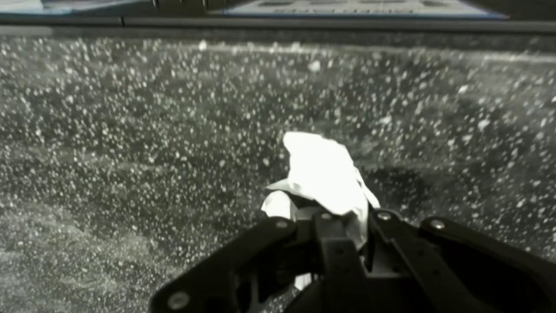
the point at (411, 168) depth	0.161 metres
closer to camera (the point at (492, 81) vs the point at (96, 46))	the point at (492, 81)
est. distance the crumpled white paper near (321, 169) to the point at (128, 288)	0.230 metres
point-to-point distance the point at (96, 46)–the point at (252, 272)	0.147 metres
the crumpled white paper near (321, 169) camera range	0.153 metres
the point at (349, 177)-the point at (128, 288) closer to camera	the point at (349, 177)
